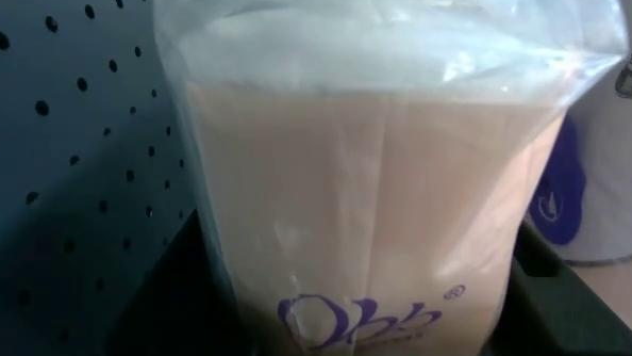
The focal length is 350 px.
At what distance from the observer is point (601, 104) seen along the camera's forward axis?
5.68 inches

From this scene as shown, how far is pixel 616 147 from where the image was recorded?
140 millimetres

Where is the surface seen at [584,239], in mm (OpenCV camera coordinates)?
(128, 29, 163)

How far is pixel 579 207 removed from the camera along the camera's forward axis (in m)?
0.163

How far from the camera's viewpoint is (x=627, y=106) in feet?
0.437

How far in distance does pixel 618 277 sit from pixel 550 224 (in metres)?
0.039

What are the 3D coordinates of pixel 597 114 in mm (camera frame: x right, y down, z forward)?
(121, -27, 147)

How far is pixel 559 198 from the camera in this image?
17.5 centimetres

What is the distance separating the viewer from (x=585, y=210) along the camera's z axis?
0.524ft

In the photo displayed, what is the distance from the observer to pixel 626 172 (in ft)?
0.451

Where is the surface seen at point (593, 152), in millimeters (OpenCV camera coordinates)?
(123, -11, 152)

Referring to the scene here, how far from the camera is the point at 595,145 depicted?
15.0 centimetres

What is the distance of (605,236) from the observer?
15.2 centimetres
